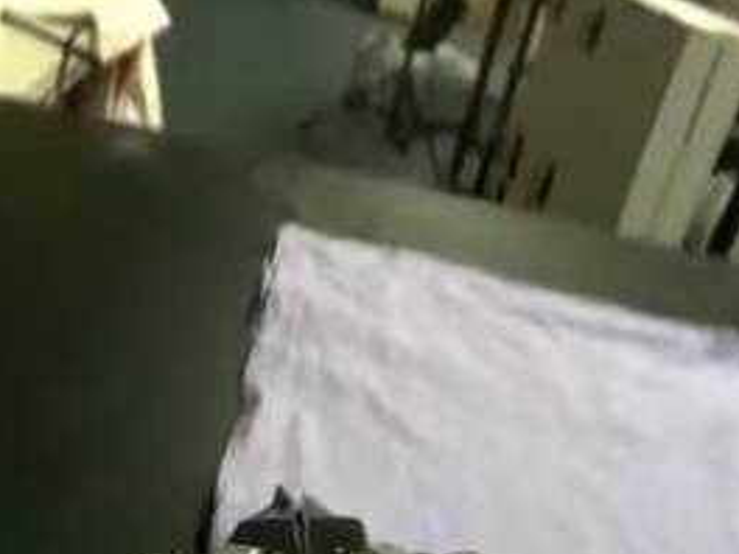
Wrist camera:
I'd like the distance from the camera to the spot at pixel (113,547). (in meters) Looks like 0.308 m.
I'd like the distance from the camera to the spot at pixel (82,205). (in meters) Looks like 0.539 m.
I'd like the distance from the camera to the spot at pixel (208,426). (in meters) Looks like 0.382 m.
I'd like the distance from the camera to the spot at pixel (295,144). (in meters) Looks like 3.268 m.
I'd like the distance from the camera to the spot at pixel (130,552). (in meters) Looks like 0.307 m.
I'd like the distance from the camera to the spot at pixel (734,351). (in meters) Looks like 0.586 m.
